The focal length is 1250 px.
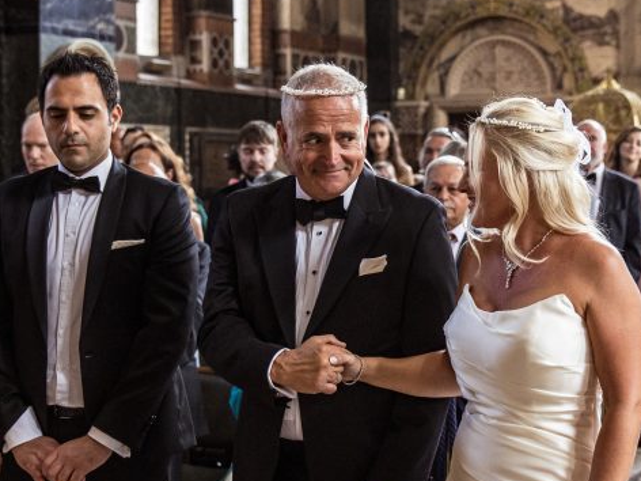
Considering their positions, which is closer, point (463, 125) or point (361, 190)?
point (361, 190)

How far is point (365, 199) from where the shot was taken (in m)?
2.88

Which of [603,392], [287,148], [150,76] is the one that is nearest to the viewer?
[603,392]

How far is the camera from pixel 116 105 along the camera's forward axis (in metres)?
3.39

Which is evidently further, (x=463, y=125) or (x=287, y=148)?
(x=463, y=125)

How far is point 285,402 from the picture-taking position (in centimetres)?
288

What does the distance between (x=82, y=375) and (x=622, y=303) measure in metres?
1.46

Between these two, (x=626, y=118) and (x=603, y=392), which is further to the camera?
(x=626, y=118)

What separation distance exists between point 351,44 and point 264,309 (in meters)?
12.8

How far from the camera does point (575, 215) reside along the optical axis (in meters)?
2.54

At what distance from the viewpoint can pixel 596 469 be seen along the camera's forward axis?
2.42 meters

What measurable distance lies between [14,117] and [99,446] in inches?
163

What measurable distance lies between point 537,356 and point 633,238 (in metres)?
4.39

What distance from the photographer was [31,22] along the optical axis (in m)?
6.85

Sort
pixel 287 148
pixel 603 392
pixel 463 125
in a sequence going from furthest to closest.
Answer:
pixel 463 125, pixel 287 148, pixel 603 392

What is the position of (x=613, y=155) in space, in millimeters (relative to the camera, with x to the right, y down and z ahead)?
(1941, -563, 8203)

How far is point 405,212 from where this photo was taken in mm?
2876

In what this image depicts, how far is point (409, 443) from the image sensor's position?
277 cm

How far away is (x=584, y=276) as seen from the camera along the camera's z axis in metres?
2.47

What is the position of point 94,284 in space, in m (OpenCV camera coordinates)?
(-0.57, 0.11, 3.25)

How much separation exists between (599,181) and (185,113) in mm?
6991

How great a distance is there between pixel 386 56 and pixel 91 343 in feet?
42.1

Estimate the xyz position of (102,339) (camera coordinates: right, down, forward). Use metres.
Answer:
(-0.55, 0.25, 3.26)
